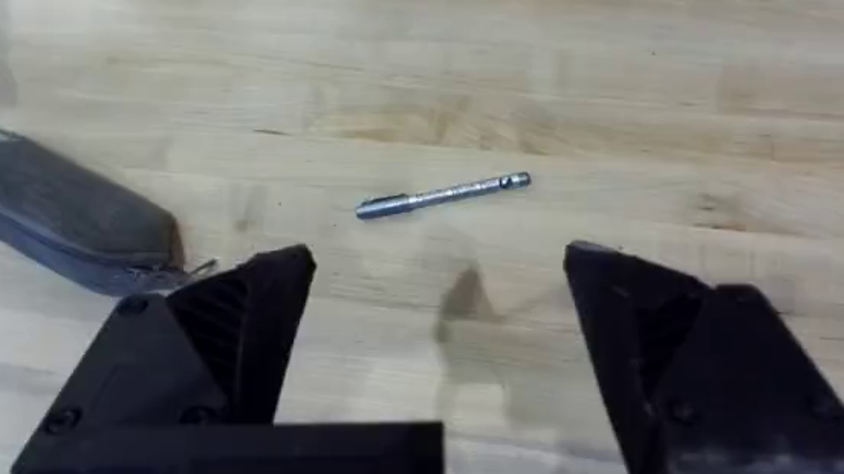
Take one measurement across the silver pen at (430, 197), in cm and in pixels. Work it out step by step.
True size ≈ 14.0 cm
Endpoints: (357, 211), (530, 178)
Size in the image = √((530 − 357)² + (211 − 178)²) = 176 px
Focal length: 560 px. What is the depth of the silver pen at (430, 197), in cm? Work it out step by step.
Depth = focal length × true size ÷ size in the image = 560 × 14.0 ÷ 176 = 44.5 cm
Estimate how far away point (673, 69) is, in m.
0.44
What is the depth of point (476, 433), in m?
0.42
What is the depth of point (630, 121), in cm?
44.2
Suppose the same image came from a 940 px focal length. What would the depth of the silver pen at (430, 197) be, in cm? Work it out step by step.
Depth = focal length × true size ÷ size in the image = 940 × 14.0 ÷ 176 = 74.8 cm
